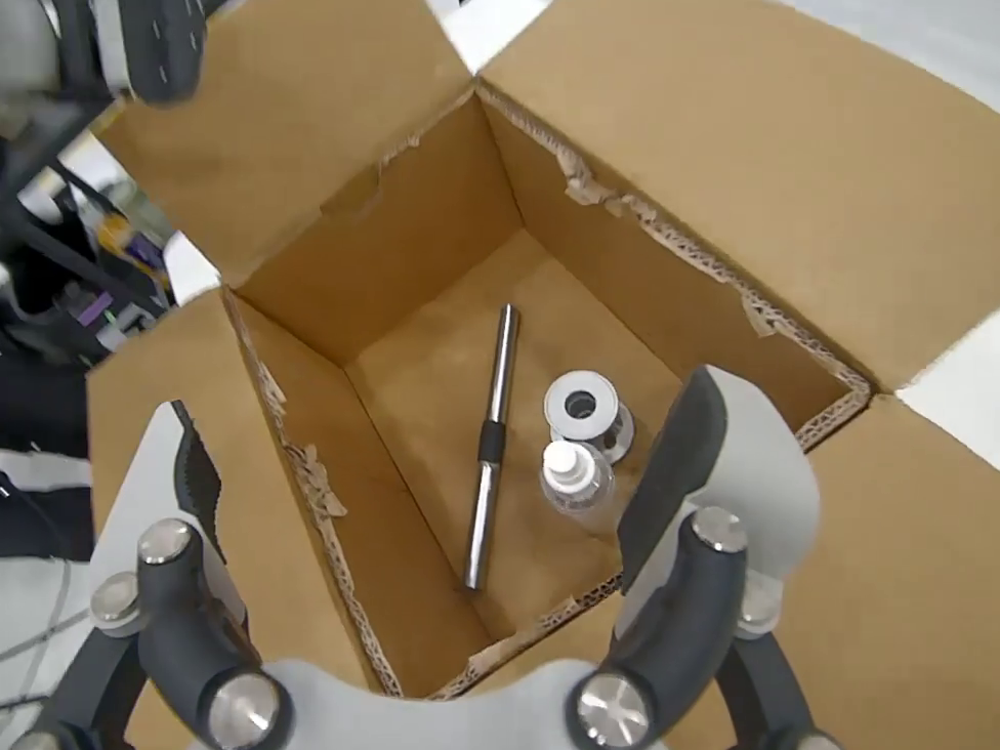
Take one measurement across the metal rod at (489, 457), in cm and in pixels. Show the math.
Real span ≈ 21.9 cm
Opposite edges: (473, 590), (509, 305)
Span in the image = √((509 − 473)² + (590 − 305)²) = 287 px
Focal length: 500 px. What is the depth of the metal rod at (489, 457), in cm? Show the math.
Distance = focal length × real span / span in the image = 500 × 21.9 / 287 = 38.2 cm
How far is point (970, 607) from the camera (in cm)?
14.2
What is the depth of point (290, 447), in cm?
27.6
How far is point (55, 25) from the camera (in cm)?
20.6
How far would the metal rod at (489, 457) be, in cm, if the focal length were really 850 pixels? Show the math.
Distance = focal length × real span / span in the image = 850 × 21.9 / 287 = 64.9 cm
